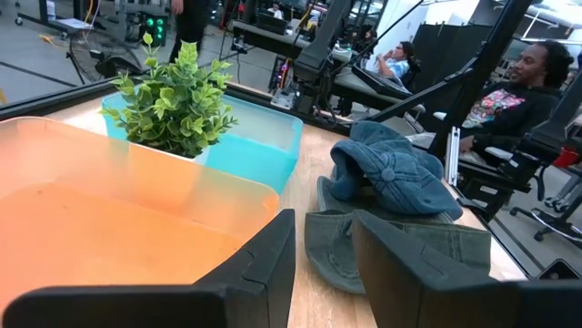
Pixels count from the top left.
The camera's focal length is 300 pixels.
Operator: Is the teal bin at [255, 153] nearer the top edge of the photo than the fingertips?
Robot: Yes.
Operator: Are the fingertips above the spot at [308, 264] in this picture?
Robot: Yes.
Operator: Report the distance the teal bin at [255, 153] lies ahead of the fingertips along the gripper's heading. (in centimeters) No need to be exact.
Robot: Approximately 24 cm.
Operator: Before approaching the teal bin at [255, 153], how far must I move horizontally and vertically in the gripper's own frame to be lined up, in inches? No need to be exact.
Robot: Left by 2 in, down by 2 in.
